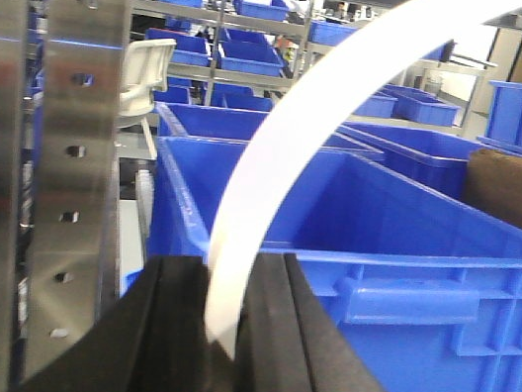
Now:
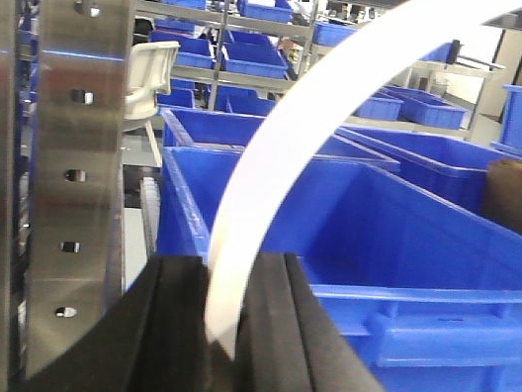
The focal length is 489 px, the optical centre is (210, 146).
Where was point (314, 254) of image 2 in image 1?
[302, 240]
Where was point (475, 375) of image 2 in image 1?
[437, 336]
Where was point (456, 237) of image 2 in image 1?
[430, 218]
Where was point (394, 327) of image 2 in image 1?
[361, 287]
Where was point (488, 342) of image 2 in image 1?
[446, 302]
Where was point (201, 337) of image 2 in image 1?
on the gripper
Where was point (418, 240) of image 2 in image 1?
[397, 222]
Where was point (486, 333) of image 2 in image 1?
[445, 294]
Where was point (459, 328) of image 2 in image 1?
[419, 289]
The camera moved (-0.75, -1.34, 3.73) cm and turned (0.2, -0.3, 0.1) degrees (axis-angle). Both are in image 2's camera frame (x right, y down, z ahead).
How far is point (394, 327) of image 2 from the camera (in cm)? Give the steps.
In image 1: (361, 287)
Lens distortion: small
Corrected for the turn = (361, 287) rotated by (-0.2, 0.3, -0.1) degrees = (364, 289)
Disparity in y = 289 − 327 = -38 px
Pixels from centre = 289 − 146 = 143 px
Depth = (focal length × move down − pixels from centre × move ahead) / disparity = (489 × (-1.34) − 143 × 3.73) / (-38) = (-655.26 − 533.39) / (-38) = -1188.65 / (-38) = 31.3 cm
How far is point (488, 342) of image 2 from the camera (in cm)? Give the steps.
In image 1: (446, 302)
Lens distortion: small
Corrected for the turn = (446, 302) rotated by (-0.2, 0.3, -0.1) degrees = (450, 304)
Disparity in x = 450 − 488 = -38 px
Pixels from centre = 450 − 210 = 240 px
Depth = (focal length × move right − pixels from centre × move ahead) / disparity = (489 × (-0.75) − 240 × 3.73) / (-38) = (-366.75 − 895.2) / (-38) = -1261.95 / (-38) = 33.2 cm
